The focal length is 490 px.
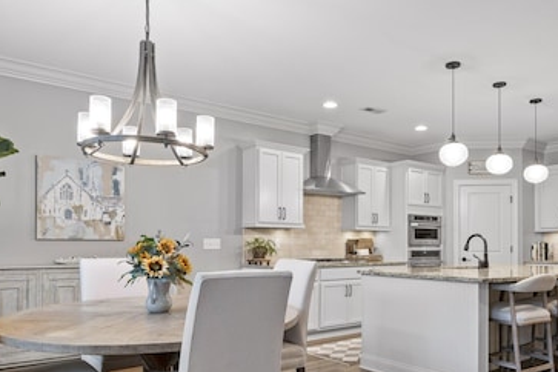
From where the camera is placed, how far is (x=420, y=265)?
4.47 metres

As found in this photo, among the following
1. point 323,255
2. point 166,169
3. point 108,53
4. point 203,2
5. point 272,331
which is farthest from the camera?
point 323,255

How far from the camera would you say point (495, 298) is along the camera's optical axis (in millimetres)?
3884

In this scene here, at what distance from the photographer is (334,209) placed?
6621mm

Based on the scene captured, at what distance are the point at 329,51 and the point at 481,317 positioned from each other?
231 centimetres

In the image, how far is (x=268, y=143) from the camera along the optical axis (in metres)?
5.62

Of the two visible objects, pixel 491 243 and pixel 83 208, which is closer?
pixel 83 208

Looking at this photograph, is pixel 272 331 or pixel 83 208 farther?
pixel 83 208

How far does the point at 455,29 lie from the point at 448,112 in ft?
7.41

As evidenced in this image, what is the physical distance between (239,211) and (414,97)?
2270 millimetres

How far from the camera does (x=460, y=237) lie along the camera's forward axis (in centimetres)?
702

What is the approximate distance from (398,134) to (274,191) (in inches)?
85.1

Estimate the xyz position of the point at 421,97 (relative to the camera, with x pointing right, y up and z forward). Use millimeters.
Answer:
(1480, 895, 5068)

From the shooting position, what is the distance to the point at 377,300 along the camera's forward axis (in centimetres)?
408

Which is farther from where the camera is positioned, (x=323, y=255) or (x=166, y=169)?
(x=323, y=255)

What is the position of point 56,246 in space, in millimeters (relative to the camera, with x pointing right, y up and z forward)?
(-1946, -553, 4480)

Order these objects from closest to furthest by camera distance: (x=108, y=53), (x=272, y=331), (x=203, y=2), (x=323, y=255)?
(x=272, y=331) < (x=203, y=2) < (x=108, y=53) < (x=323, y=255)

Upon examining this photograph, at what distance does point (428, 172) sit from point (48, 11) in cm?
521

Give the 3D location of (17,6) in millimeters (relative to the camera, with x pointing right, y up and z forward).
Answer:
(-1631, 1108, 3395)

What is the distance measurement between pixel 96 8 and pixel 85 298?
186 centimetres

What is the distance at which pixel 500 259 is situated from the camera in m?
6.82

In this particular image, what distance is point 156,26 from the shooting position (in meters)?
3.61

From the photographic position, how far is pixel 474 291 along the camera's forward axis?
3.29 m
